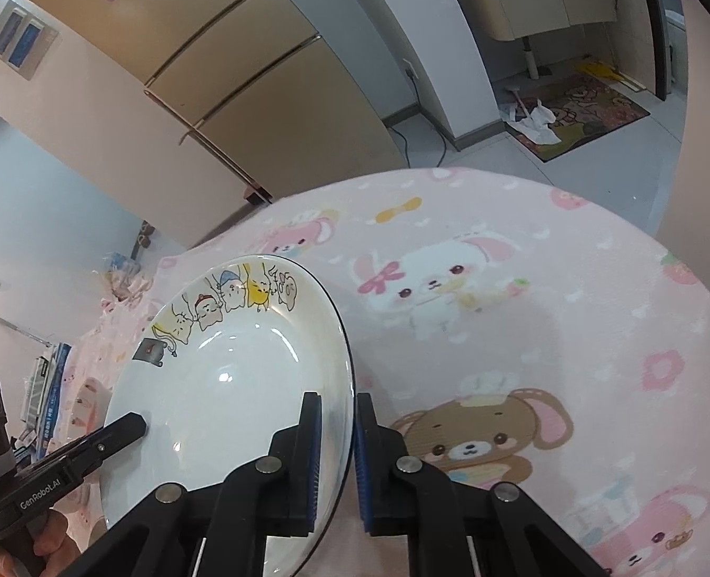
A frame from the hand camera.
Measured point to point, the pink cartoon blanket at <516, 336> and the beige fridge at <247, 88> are 105.8 centimetres apart.
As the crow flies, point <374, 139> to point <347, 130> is 11.0 centimetres.
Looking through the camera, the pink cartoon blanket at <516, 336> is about 14.5 centimetres away.
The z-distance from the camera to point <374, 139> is 110.5 centimetres.
